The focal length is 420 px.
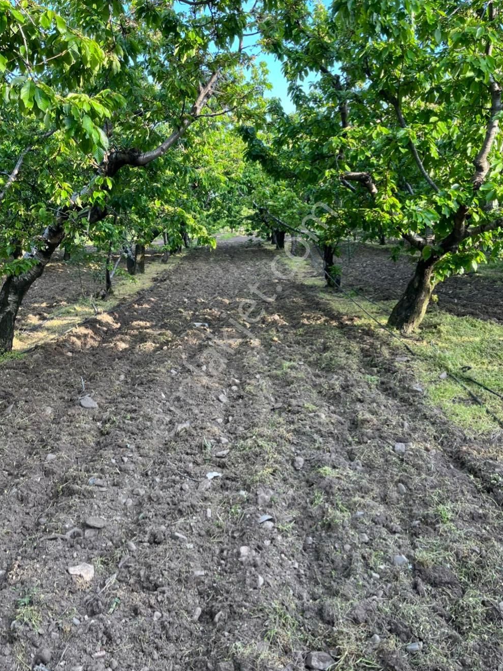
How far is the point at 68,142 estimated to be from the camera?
3.22m

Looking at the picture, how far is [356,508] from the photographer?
304 cm

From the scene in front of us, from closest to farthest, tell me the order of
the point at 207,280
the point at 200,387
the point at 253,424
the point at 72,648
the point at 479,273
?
the point at 72,648, the point at 253,424, the point at 200,387, the point at 479,273, the point at 207,280

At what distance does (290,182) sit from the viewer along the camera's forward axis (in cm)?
914

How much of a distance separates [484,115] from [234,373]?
4282mm

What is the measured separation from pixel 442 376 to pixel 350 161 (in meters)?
3.20

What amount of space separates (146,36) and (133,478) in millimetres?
5073

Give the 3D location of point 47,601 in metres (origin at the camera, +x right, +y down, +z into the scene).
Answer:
(-1.14, 1.48, 2.39)

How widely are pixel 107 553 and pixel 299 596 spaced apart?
1.26 metres

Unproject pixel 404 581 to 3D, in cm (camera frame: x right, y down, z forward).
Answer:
(89, 143, 246)

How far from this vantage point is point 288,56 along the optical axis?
592cm

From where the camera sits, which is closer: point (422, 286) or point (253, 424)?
point (253, 424)

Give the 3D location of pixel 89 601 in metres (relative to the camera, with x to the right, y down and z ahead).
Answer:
(-0.92, 1.51, 2.42)

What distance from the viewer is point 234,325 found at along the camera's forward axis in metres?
7.94

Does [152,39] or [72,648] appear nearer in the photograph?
[72,648]

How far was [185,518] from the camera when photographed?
3035 mm

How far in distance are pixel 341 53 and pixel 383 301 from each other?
4795 mm

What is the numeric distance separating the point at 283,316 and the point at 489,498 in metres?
5.62

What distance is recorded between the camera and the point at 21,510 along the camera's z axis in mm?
3133

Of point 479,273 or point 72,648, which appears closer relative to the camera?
point 72,648

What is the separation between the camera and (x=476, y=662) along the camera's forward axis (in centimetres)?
205

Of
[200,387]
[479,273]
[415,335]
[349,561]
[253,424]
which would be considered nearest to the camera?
[349,561]

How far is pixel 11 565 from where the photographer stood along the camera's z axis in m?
2.68
